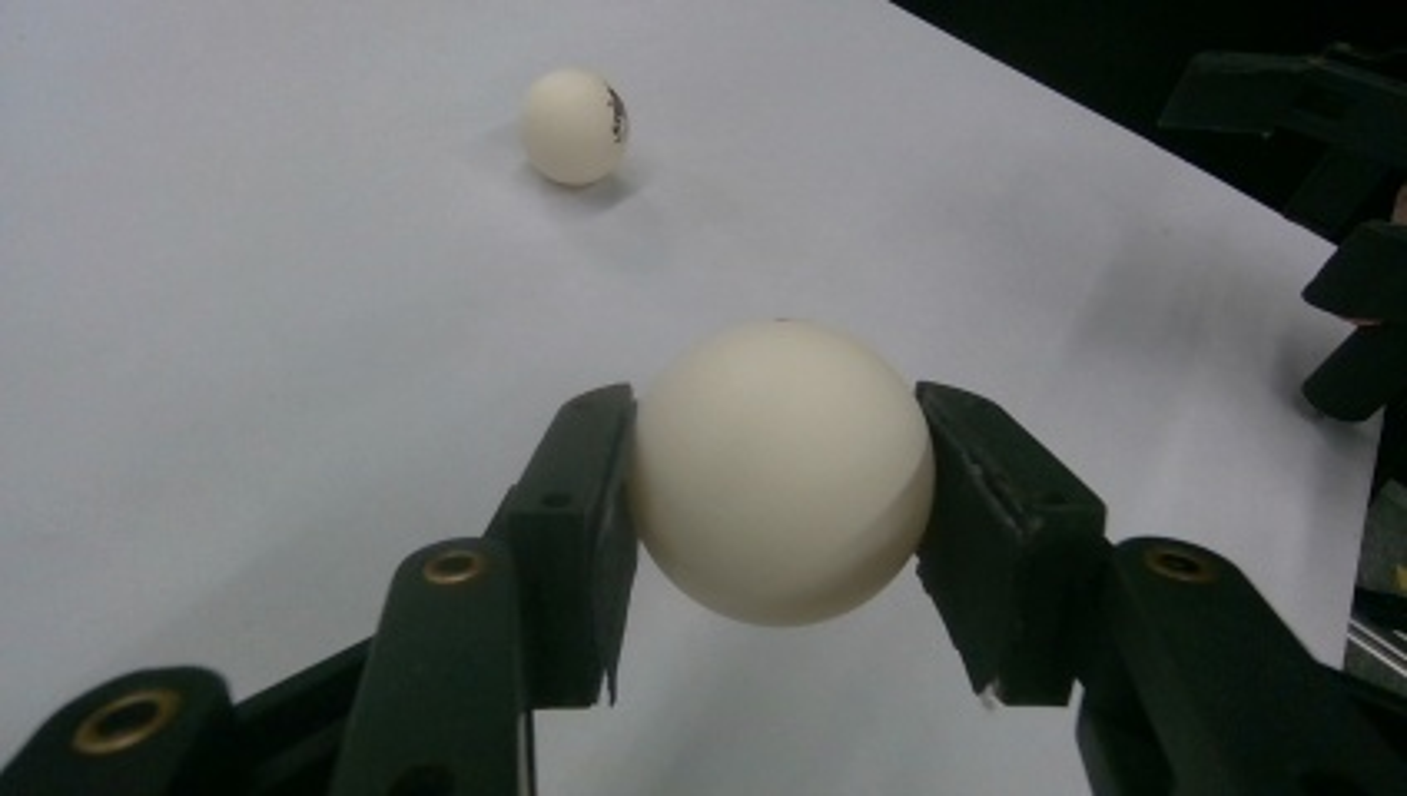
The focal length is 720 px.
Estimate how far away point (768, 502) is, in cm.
7.1
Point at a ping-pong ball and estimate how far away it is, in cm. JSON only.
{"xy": [778, 489], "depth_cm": 7.1}
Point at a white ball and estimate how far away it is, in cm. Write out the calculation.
Pixel: (572, 107)
Opposite edges: (575, 71), (575, 184)
Size in pixels = 184 - 71 = 113 px
Physical size ≈ 3.8 cm
Distance from the camera = focal length · physical size / size in pixels = 720 · 3.8 / 113 = 24.2 cm
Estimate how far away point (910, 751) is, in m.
0.173
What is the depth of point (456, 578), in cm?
7.0
